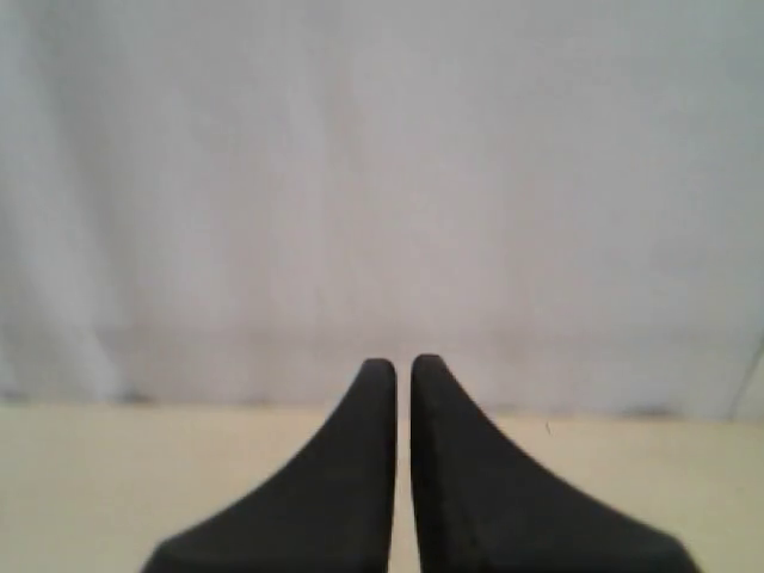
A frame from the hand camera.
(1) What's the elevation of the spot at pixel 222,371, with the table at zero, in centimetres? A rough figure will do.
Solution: 5 cm
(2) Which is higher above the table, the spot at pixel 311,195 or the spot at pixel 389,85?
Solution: the spot at pixel 389,85
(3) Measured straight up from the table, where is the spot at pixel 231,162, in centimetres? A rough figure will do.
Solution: 30 cm
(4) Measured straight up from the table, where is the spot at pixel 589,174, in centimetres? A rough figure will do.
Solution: 29 cm
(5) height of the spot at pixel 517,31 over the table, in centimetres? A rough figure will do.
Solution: 40 cm
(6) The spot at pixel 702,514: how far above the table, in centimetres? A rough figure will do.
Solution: 0 cm
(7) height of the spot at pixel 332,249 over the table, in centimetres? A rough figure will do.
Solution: 21 cm
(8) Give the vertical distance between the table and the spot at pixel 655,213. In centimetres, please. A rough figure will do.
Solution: 25 cm
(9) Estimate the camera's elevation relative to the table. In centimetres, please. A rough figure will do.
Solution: 43 cm
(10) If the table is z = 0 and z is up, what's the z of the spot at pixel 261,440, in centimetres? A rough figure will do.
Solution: 0 cm
